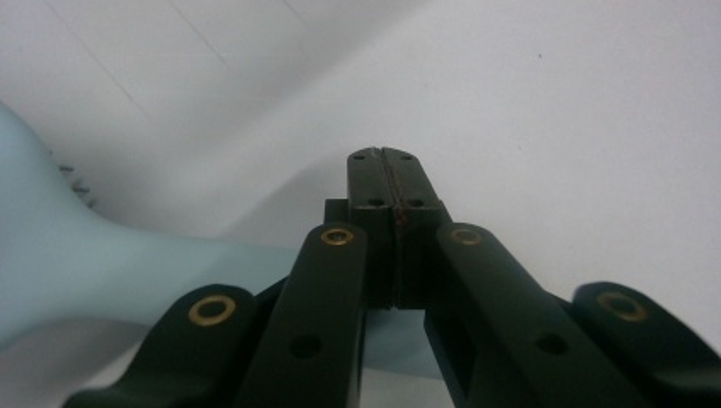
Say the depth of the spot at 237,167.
~4.6 inches
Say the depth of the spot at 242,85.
~4.8 inches
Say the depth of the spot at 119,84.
~4.5 inches
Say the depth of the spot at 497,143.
~5.3 inches
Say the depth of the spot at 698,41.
~6.3 inches
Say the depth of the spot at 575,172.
~5.4 inches
